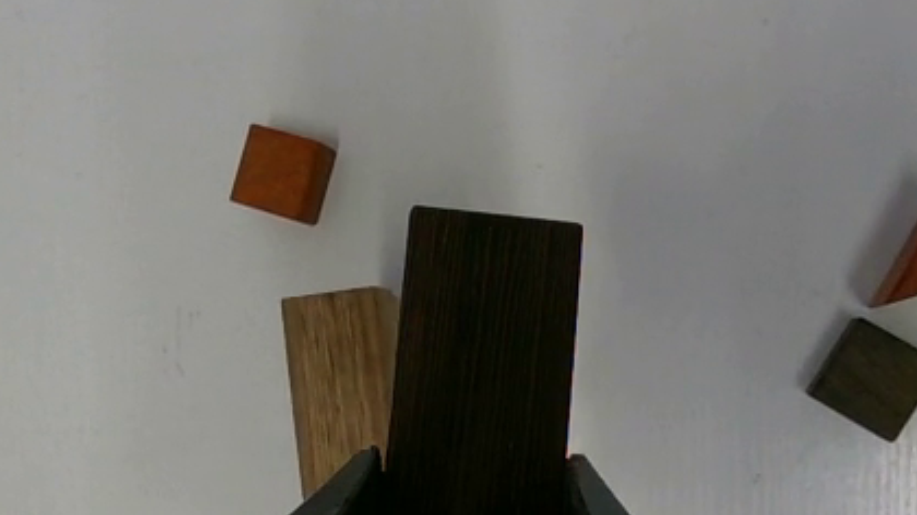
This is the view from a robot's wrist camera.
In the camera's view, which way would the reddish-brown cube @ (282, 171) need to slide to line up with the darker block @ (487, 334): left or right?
right
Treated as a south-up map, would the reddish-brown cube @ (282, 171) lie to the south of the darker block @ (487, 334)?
yes
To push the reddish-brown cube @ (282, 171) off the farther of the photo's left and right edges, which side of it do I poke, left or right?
left
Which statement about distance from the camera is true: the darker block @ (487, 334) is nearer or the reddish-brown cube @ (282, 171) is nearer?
the darker block is nearer
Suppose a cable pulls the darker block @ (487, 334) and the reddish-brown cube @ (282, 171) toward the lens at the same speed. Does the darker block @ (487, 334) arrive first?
yes
